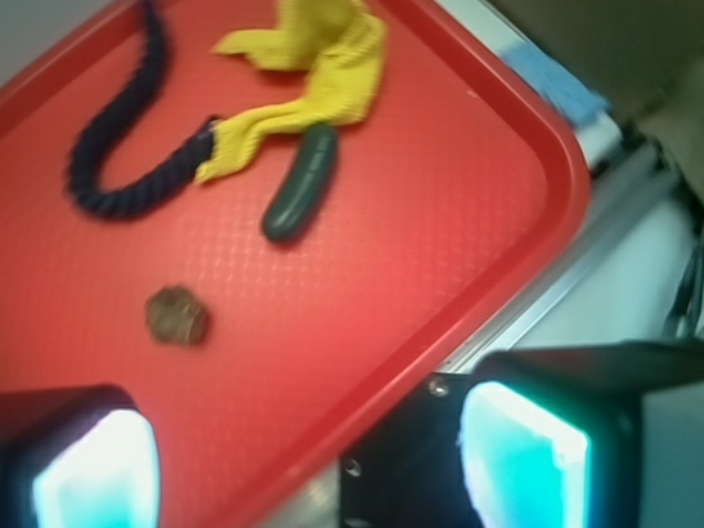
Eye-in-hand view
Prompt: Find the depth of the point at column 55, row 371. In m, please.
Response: Around 0.228 metres

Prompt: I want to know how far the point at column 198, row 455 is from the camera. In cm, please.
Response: Around 22.4 centimetres

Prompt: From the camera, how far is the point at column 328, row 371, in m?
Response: Around 0.235 metres

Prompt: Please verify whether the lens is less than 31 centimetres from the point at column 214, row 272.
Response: Yes

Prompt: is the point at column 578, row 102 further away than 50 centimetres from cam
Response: No

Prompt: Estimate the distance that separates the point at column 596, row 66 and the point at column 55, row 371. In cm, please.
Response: Around 37.4 centimetres

